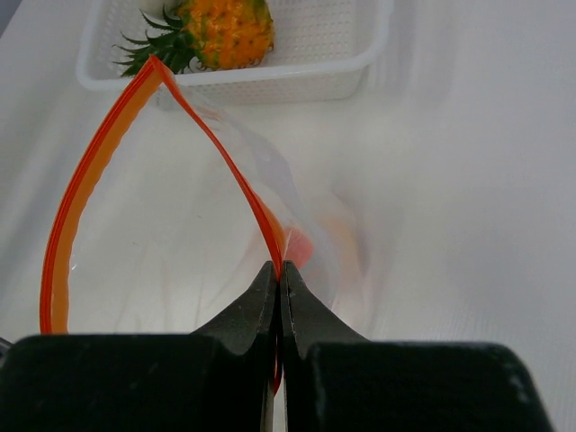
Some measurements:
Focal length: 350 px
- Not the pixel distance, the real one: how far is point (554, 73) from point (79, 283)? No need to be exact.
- Approx. 61 centimeters.
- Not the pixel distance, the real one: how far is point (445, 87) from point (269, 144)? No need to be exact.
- Approx. 21 centimeters.
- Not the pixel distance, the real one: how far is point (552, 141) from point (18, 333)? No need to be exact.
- Approx. 66 centimeters.
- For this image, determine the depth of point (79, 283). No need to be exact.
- Approx. 44 centimeters.
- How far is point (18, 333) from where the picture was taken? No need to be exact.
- Approx. 44 centimeters.
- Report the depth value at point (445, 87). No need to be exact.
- Approx. 40 centimeters.
